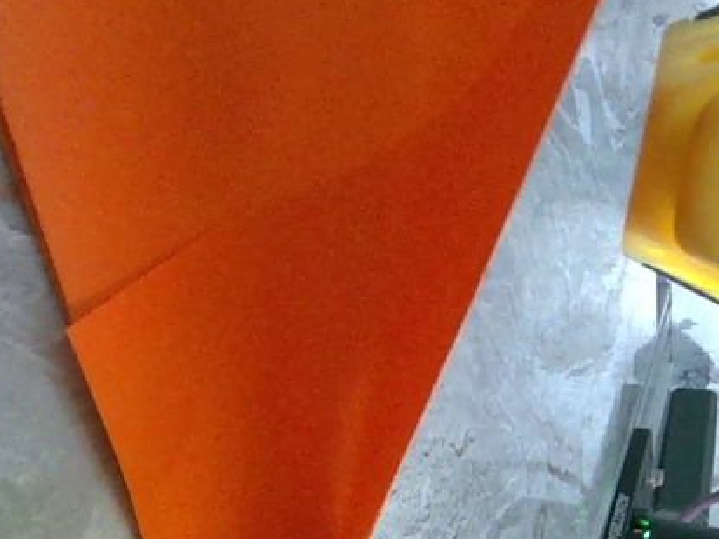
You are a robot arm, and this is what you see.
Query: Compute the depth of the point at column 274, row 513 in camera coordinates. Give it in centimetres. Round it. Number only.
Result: 8
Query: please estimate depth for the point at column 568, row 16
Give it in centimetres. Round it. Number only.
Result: 9
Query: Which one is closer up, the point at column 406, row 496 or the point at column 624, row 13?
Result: point at column 406, row 496
